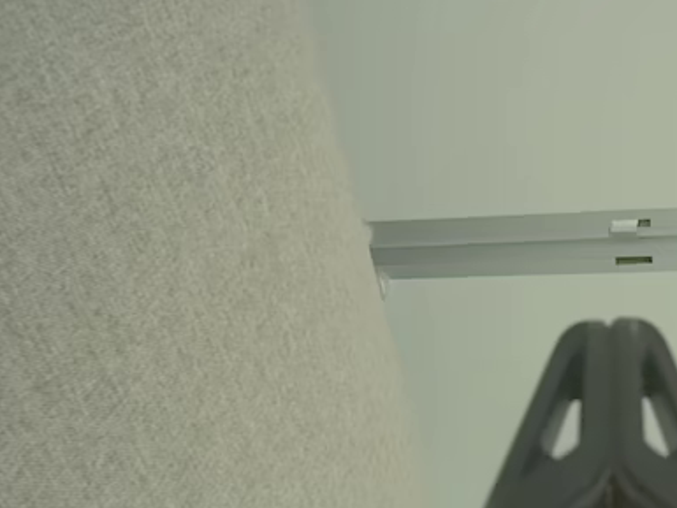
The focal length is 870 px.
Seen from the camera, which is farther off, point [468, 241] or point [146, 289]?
point [468, 241]
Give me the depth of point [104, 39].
~24.7 cm
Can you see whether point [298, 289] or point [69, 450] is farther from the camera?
point [298, 289]
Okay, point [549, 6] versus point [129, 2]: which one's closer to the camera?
point [129, 2]
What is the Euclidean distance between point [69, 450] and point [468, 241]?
~58.7 cm
